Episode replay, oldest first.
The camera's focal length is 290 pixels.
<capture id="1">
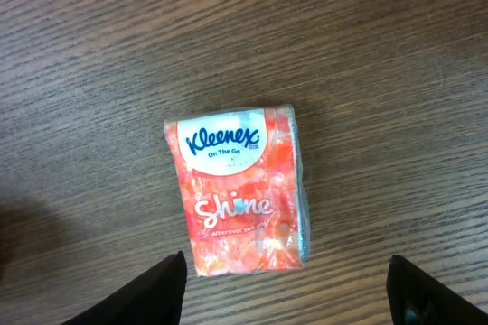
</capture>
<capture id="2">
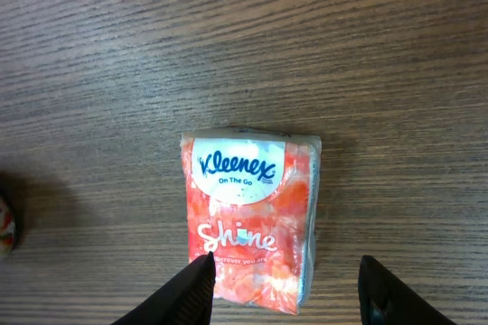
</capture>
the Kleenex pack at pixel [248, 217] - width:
5 centimetres
